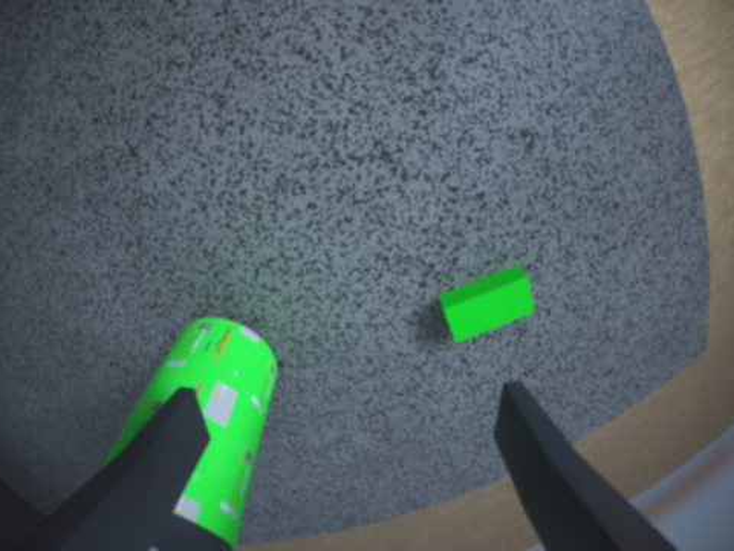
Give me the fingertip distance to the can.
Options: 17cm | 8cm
8cm
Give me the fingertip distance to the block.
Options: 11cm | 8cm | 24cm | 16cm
11cm
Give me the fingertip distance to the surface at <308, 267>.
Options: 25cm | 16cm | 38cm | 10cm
10cm
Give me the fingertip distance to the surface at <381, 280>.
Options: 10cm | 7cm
10cm
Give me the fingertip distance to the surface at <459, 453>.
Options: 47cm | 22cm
22cm
